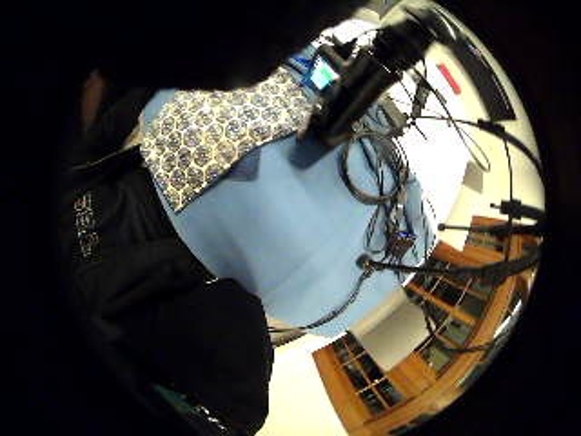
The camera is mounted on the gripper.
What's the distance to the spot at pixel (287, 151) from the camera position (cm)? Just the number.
23.7

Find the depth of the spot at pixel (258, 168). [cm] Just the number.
23.2

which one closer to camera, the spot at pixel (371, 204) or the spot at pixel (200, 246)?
spot at pixel (200, 246)

